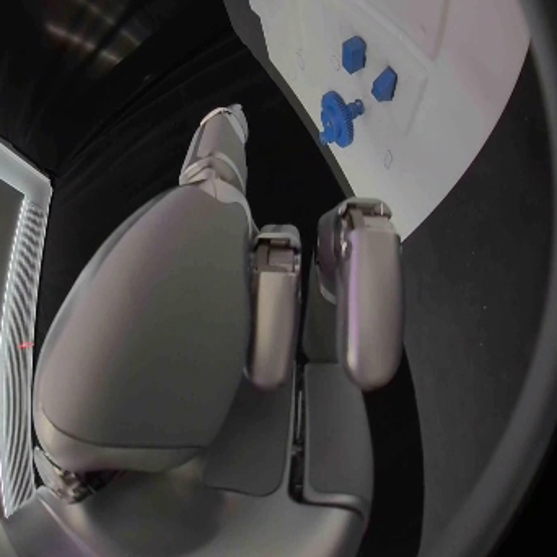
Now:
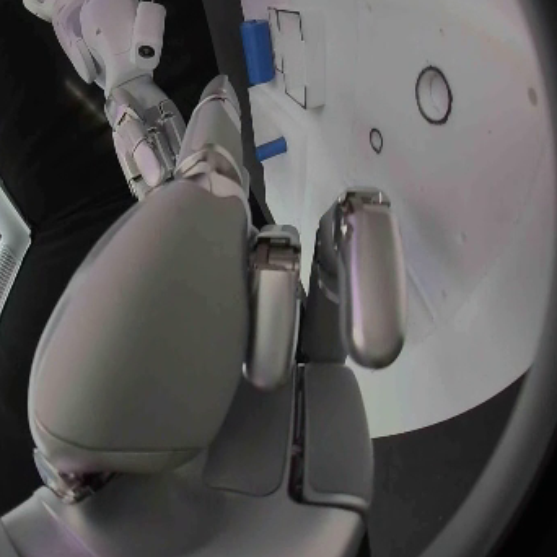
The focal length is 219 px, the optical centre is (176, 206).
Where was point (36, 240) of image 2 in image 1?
[57, 186]
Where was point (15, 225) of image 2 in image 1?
[34, 180]
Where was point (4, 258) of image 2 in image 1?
[31, 214]
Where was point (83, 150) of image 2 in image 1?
[82, 80]
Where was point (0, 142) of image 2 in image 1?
[0, 109]
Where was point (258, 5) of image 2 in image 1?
out of view
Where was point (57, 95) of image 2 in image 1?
[44, 37]
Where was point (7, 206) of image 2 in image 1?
[22, 165]
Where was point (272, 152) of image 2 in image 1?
out of view
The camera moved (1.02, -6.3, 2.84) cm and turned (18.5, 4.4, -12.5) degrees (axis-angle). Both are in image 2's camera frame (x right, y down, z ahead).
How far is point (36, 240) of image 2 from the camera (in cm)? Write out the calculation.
In image 1: (57, 186)
Lens distortion: too large to triangulate
Depth ≈ 160.0 cm
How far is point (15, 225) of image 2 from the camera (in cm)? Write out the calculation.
In image 1: (34, 180)
Lens distortion: too large to triangulate
Depth ≈ 153.3 cm
